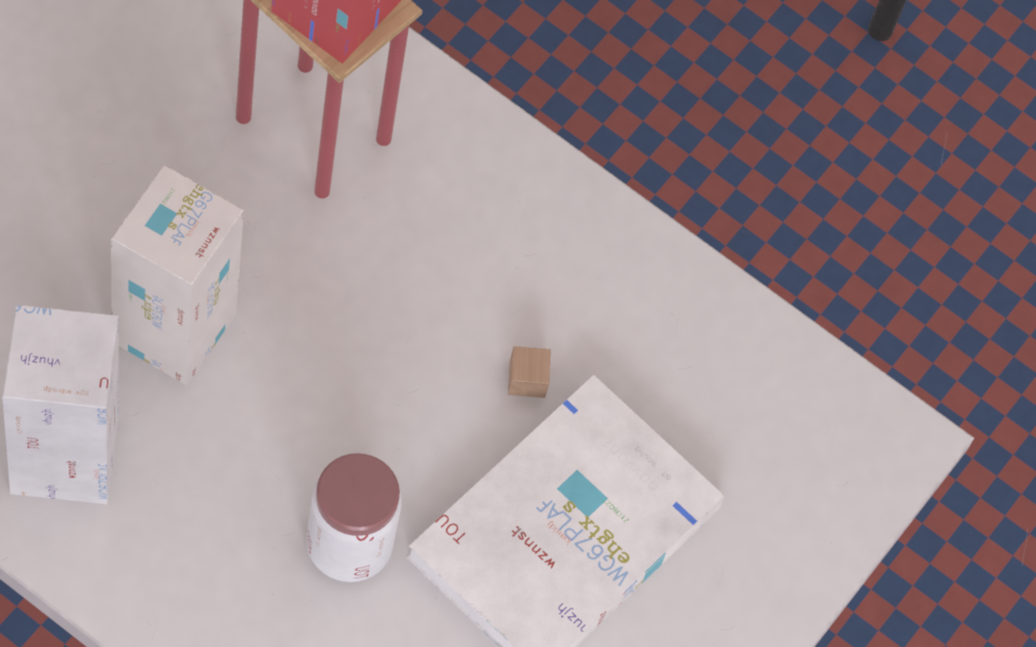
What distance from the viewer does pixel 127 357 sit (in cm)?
271.5

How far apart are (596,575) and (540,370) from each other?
17.3 centimetres

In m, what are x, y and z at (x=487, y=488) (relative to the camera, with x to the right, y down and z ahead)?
(-0.023, 0.127, 2.673)

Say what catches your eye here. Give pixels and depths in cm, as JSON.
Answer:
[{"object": "jar", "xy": [354, 518], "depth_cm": 256.1}, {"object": "cube", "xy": [529, 372], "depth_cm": 271.3}]

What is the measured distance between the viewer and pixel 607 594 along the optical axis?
2648mm

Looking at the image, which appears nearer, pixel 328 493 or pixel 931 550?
pixel 328 493

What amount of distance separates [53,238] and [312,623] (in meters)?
0.379

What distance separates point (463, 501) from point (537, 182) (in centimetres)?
29.7

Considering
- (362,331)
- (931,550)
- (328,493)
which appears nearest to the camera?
(328,493)

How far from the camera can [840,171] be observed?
3.793 meters

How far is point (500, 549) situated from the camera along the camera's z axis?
2.654 meters

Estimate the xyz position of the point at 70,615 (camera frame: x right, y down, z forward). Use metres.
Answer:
(-0.338, 0.221, 2.625)

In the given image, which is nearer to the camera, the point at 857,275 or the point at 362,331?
the point at 362,331

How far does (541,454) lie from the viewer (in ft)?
8.822

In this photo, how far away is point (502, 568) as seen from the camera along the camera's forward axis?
264.8 centimetres

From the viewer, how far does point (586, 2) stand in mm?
3846

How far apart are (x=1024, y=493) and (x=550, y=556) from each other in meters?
1.125

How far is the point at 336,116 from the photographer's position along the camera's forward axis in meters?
2.662
